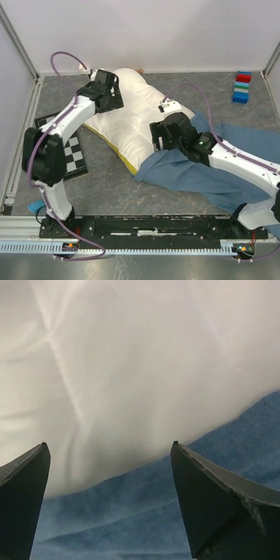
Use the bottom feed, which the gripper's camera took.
Please report the distance between the lens and the pillowcase at (275, 437).
A. 17.2 cm
B. 9.4 cm

A

How far apart are the fingertips and the pillow at (128, 356)?
A. 3.9 cm
B. 9.0 cm
C. 13.8 cm
D. 5.9 cm

B

I'm aiming for the pillowcase at (275, 437): left or right from here?
A. right
B. left

A

